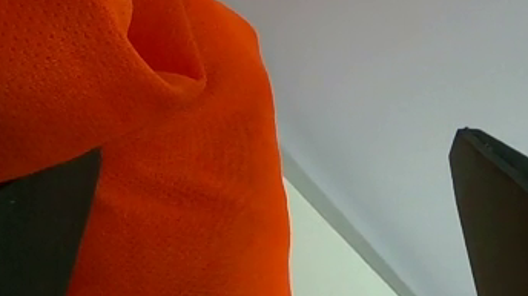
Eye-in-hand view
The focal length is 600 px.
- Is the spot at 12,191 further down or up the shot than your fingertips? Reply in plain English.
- The spot at 12,191 is further down in the shot.
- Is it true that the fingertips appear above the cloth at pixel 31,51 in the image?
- No.
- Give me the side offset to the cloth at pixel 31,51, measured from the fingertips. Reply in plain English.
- About 38mm to the left, I think.
